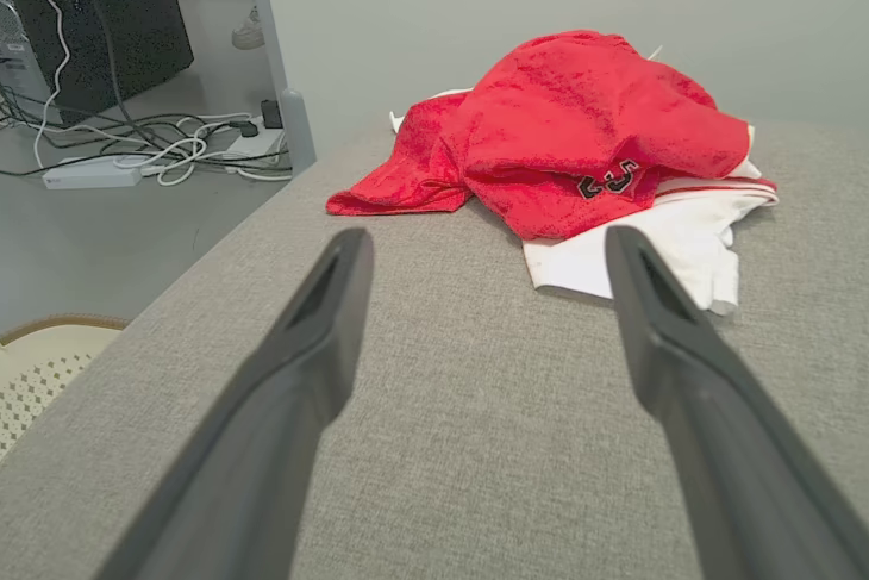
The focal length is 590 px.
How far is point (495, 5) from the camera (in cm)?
78.7
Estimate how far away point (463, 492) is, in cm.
20.6
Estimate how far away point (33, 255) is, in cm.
104.2
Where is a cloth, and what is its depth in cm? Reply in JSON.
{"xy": [585, 120], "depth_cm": 34.1}
